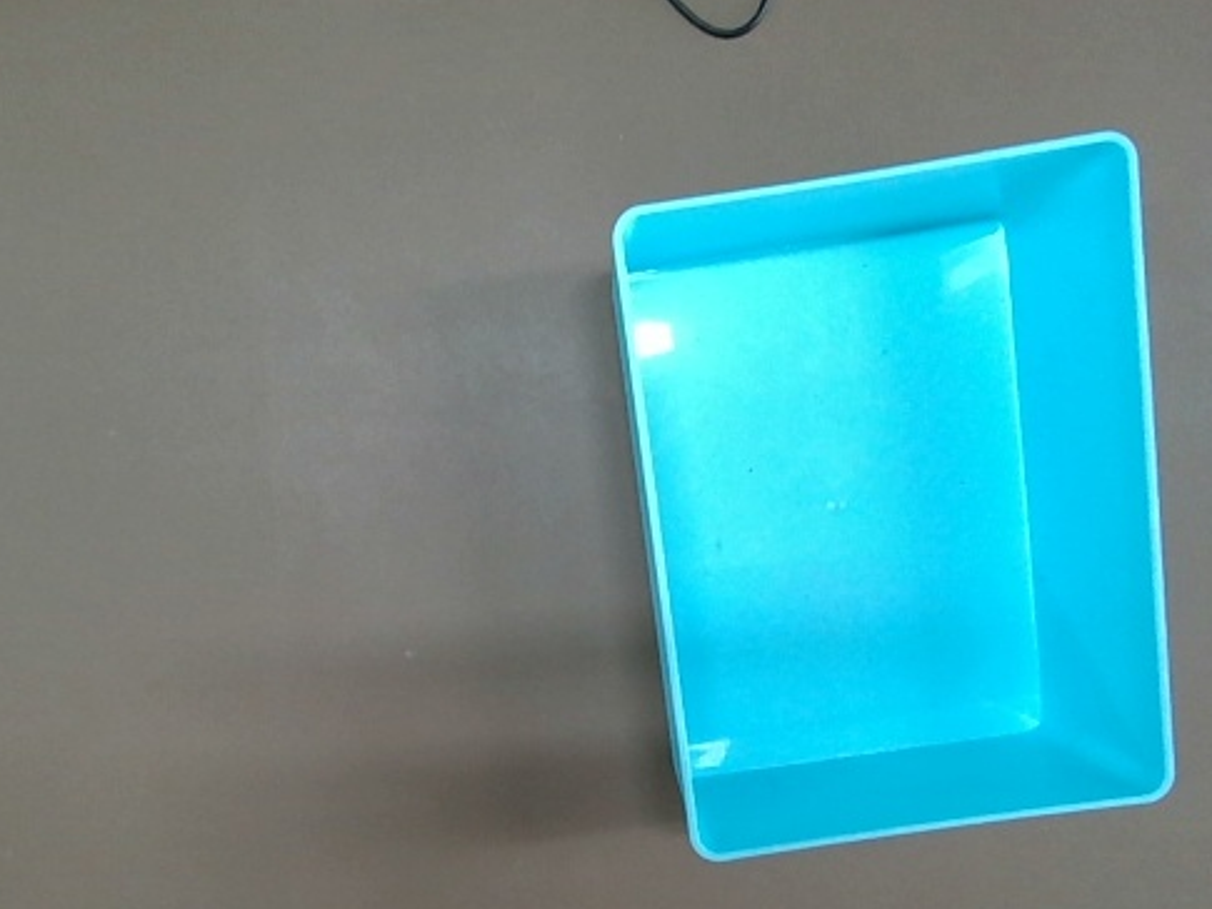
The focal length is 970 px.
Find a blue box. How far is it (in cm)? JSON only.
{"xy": [888, 368], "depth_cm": 55.0}
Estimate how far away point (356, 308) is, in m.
0.554
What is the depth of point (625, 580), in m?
0.570
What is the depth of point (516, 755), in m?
0.585
